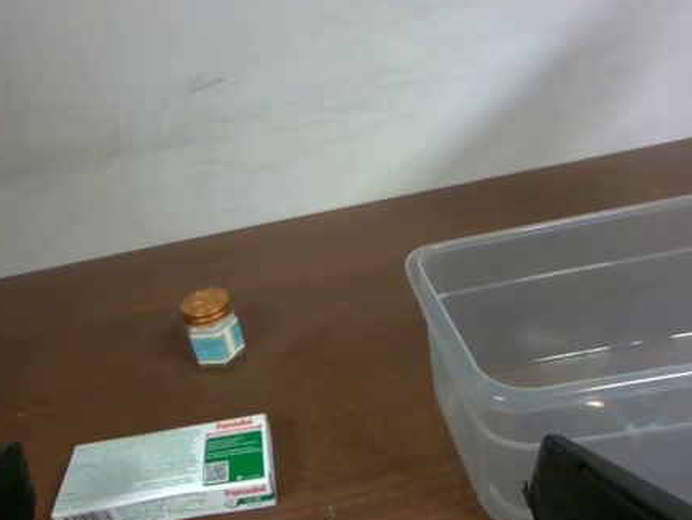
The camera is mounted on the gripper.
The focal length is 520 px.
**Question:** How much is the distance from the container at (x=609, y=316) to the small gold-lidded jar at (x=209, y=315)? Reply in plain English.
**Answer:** The Euclidean distance from the container at (x=609, y=316) to the small gold-lidded jar at (x=209, y=315) measures 26.9cm.

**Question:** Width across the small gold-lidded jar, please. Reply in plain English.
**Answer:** The real-world width of the small gold-lidded jar is close to 3.7cm.

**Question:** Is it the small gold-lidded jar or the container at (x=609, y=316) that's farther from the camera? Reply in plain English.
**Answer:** Comparing the small gold-lidded jar with the container at (x=609, y=316), the object at greater depth is the small gold-lidded jar.

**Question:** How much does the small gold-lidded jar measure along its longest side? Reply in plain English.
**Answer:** Tip to tip, the small gold-lidded jar measures about 5.9cm.

